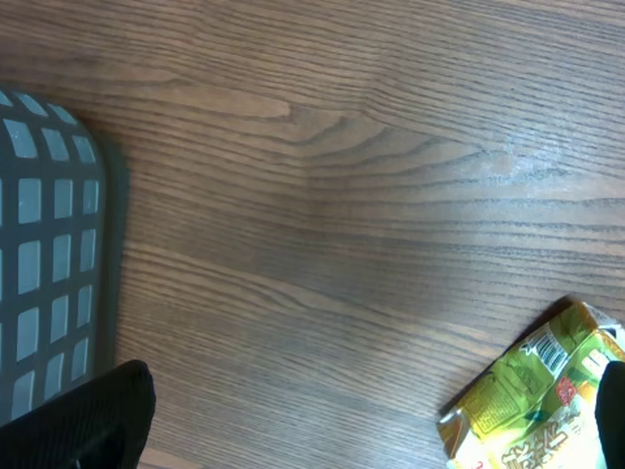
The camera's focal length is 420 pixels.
<question>What distance lies between the green packet and the tips of the gripper?</question>
<answer>The straight-line distance between the gripper tips and the green packet is 203 millimeters.</answer>
